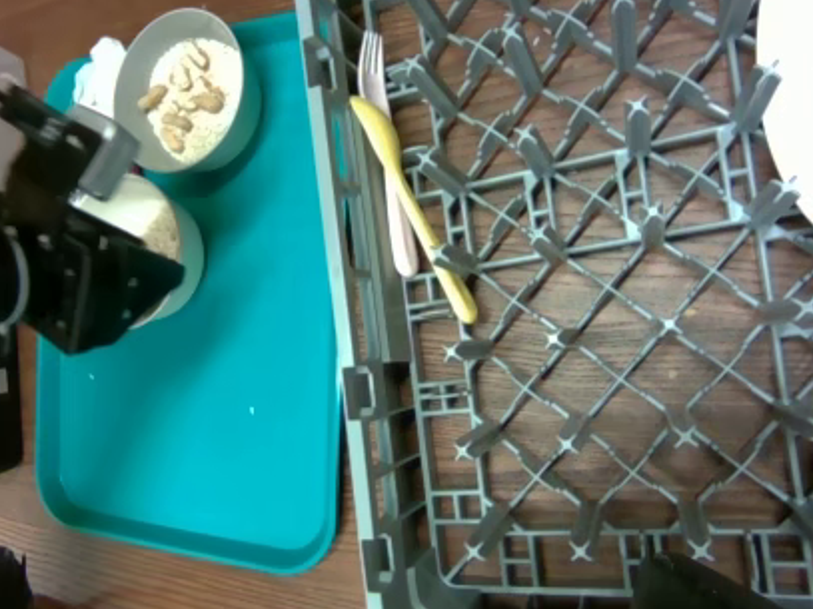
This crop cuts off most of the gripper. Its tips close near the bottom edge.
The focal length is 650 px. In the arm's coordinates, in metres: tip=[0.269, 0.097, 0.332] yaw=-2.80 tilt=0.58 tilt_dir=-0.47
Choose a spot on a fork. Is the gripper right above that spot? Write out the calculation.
Fork: pixel (372, 90)
Going straight down, the gripper lands at: (557, 395)
Gap right in the picture ≈ -0.113 m
Gap up in the picture ≈ 0.194 m
Picture right, in the arm's axes = (cos(yaw), sin(yaw)) = (cos(-2.80), sin(-2.80)) = (-0.942, -0.335)
Picture up, in the arm's axes = (-sin(yaw), cos(yaw)) = (0.335, -0.942)
Move = gap right × picture right + gap up × picture up = -0.113 × (-0.942, -0.335) + 0.194 × (0.335, -0.942) = (0.171, -0.145) m
Target = tip + move = (0.269, 0.097) + (0.171, -0.145) = (0.440, -0.048) m
Length of the move = √(0.171² + (-0.145)²) = 0.224 m
Lined up (within 0.02 m)? 0.224 ≥ 0.02, so no
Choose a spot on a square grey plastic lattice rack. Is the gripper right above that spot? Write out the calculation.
Square grey plastic lattice rack: pixel (586, 432)
Going straight down, the gripper lands at: (557, 395)
Gap right in the picture ≈ 0.020 m
Gap up in the picture ≈ -0.016 m
Picture right, in the arm's axes = (cos(yaw), sin(yaw)) = (cos(-2.80), sin(-2.80)) = (-0.942, -0.335)
Picture up, in the arm's axes = (-sin(yaw), cos(yaw)) = (0.335, -0.942)
Move = gap right × picture right + gap up × picture up = 0.020 × (-0.942, -0.335) + (-0.016) × (0.335, -0.942) = (-0.024, 0.008) m
Target = tip + move = (0.269, 0.097) + (-0.024, 0.008) = (0.245, 0.105) m
Length of the move = √((-0.024)² + 0.008²) = 0.025 m
Lined up (within 0.02 m)? 0.025 ≥ 0.02, so no
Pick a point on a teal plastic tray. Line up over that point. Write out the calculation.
Teal plastic tray: pixel (186, 428)
Going straight down, the gripper lands at: (557, 395)
Gap right in the picture ≈ -0.286 m
Gap up in the picture ≈ -0.041 m
Picture right, in the arm's axes = (cos(yaw), sin(yaw)) = (cos(-2.80), sin(-2.80)) = (-0.942, -0.335)
Picture up, in the arm's axes = (-sin(yaw), cos(yaw)) = (0.335, -0.942)
Move = gap right × picture right + gap up × picture up = -0.286 × (-0.942, -0.335) + (-0.041) × (0.335, -0.942) = (0.256, 0.134) m
Target = tip + move = (0.269, 0.097) + (0.256, 0.134) = (0.525, 0.231) m
Length of the move = √(0.256² + 0.134²) = 0.289 m
Already lined up (within 0.02 m)? 0.289 ≥ 0.02, so no
